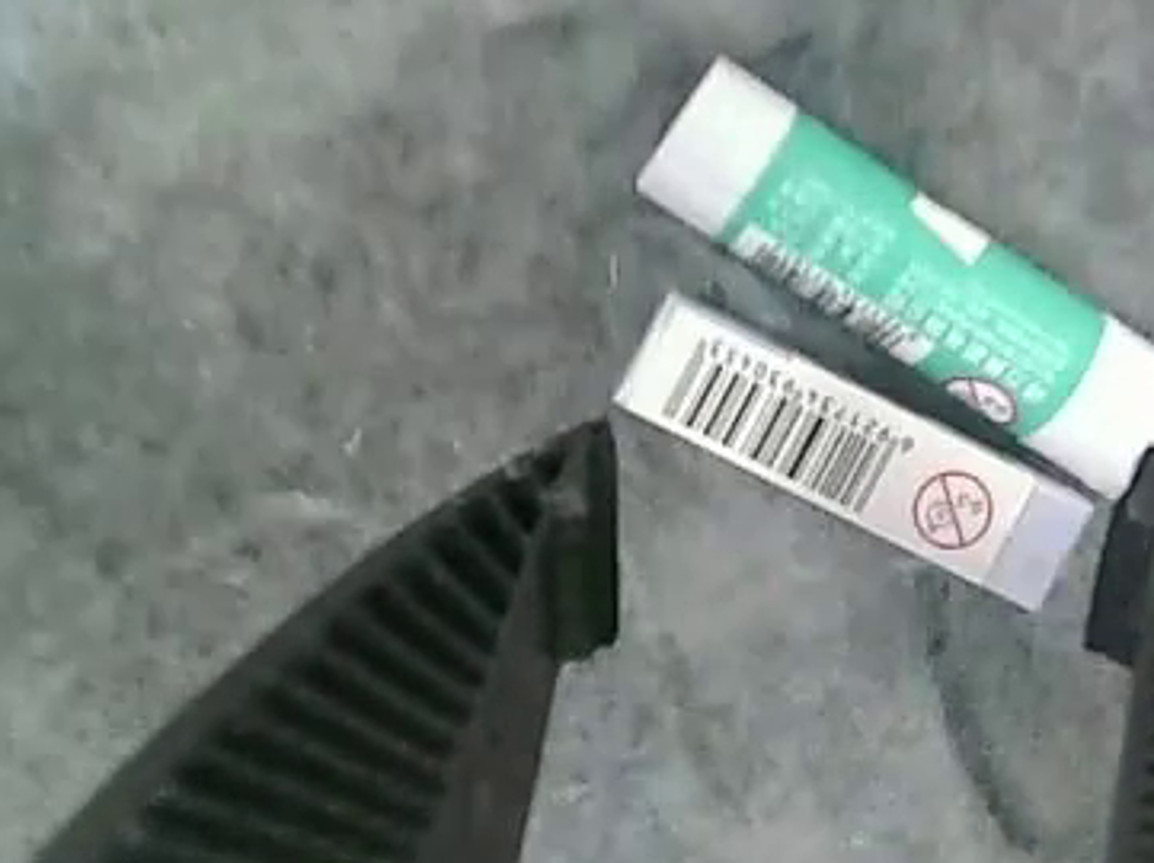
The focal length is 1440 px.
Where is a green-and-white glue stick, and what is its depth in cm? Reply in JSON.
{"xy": [935, 292], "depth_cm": 17.5}
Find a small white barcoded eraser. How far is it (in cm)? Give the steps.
Location: (845, 445)
Edges: (639, 349), (1068, 555)
Size in pixels = sqrt((1068 - 639)^2 + (555 - 349)^2) = 476 px
Physical size ≈ 5.9 cm
Distance = focal length * physical size / size in pixels = 1440 * 5.9 / 476 = 17.8 cm
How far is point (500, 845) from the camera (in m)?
0.105
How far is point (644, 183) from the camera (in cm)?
18.2
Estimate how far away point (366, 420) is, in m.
0.186
